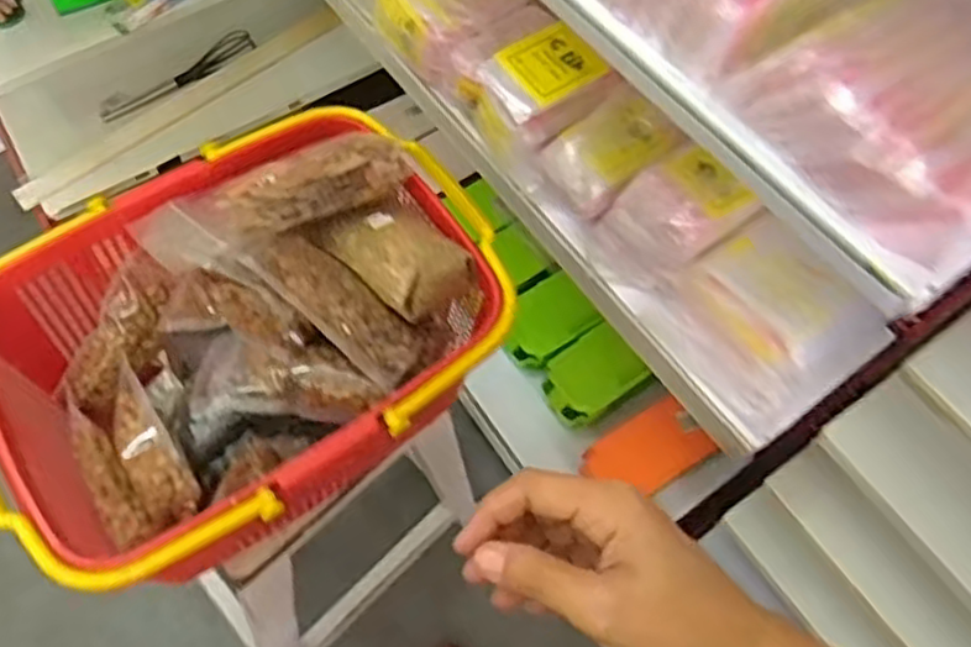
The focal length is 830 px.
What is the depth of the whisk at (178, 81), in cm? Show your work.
Edges: (101, 119), (252, 36)
Actual size ≈ 31.8 cm
Size in pixels = √((252 - 101)² + (119 - 36)²) = 172 px
Depth = focal length · actual size / size in pixels = 830 · 31.8 / 172 = 153.5 cm
